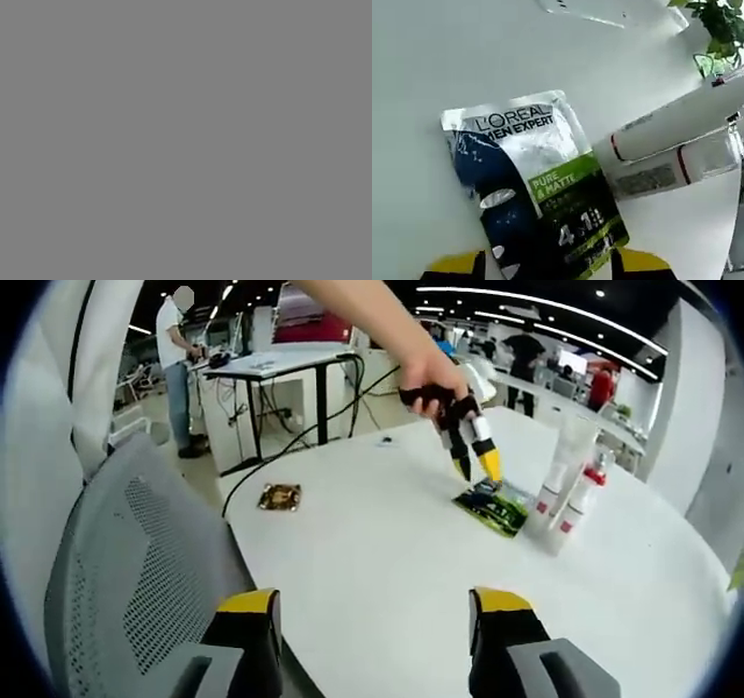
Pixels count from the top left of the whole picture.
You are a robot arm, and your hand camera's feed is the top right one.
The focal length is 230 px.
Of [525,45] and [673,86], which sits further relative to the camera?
[673,86]

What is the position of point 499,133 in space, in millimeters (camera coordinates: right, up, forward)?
(-41, 5, 155)

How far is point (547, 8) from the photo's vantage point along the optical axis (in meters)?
0.254

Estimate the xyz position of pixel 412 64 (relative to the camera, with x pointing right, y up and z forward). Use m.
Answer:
(-0.103, 0.056, 0.132)

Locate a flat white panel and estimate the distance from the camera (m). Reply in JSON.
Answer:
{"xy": [584, 7], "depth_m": 0.317}

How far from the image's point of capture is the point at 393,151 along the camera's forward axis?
0.356 feet

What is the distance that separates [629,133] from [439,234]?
0.144 metres

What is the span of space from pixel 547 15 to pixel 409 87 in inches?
7.40

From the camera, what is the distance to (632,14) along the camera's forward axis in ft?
1.516

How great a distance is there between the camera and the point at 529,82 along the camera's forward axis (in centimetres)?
19.0

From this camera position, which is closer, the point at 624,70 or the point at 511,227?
the point at 511,227

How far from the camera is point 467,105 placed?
0.489ft

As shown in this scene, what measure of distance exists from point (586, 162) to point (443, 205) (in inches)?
4.62

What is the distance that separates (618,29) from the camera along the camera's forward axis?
360 millimetres

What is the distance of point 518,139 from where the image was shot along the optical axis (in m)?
0.161

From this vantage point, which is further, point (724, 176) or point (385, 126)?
point (724, 176)

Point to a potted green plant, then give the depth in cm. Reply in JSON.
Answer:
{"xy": [718, 21], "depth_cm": 66.0}

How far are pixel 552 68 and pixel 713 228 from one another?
0.423 m

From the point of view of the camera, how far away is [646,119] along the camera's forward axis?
0.501 ft
